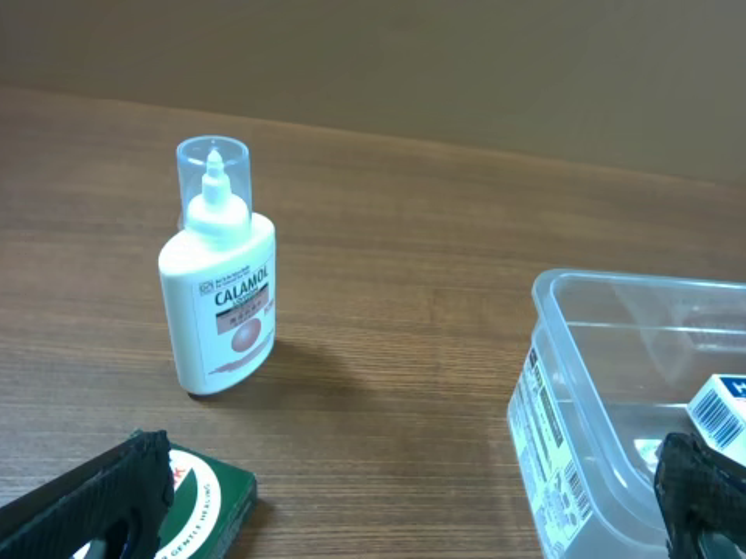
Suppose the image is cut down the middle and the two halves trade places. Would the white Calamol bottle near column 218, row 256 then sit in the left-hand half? no
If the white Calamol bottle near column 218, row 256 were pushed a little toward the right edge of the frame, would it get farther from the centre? no
